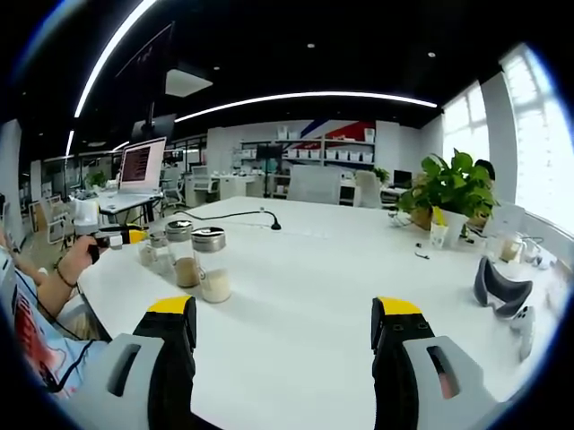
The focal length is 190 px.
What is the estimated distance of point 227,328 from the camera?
0.761ft

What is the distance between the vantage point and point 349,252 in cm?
50.7

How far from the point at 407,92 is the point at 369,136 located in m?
1.915

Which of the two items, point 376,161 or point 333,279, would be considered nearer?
point 333,279

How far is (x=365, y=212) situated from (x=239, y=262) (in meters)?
0.819

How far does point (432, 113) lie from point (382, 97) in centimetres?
161.7

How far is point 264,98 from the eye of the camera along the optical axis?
3494 mm

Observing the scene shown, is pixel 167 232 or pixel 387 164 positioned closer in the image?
pixel 167 232

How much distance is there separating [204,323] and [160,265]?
0.627 ft

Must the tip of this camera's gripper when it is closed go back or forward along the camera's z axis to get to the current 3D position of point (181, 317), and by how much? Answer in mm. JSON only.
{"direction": "back", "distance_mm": 51}

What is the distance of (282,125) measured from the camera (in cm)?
510.4

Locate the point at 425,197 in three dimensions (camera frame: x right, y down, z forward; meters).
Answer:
(0.572, -0.069, 0.616)

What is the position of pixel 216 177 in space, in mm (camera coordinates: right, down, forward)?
(-1400, -745, 3640)

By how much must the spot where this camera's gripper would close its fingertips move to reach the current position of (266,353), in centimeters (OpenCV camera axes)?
(-3.5, 12.3, 6.6)

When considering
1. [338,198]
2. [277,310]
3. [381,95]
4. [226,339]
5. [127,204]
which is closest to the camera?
[226,339]

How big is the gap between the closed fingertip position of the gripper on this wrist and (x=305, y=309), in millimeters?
189

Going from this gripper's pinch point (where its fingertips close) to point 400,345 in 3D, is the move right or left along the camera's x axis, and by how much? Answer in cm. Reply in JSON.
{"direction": "right", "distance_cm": 3.8}

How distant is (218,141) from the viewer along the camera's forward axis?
5.361 m

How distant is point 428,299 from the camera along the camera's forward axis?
269mm

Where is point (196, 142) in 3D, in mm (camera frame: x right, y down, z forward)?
(-2817, -2280, 5266)

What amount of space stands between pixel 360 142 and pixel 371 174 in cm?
324.6

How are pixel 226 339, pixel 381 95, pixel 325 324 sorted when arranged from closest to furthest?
1. pixel 226 339
2. pixel 325 324
3. pixel 381 95

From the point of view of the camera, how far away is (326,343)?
0.211 meters

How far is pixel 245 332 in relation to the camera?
8.97 inches

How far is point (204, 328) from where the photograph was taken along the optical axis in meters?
0.224

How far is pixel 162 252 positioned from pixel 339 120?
17.868ft

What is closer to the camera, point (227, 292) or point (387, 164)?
point (227, 292)
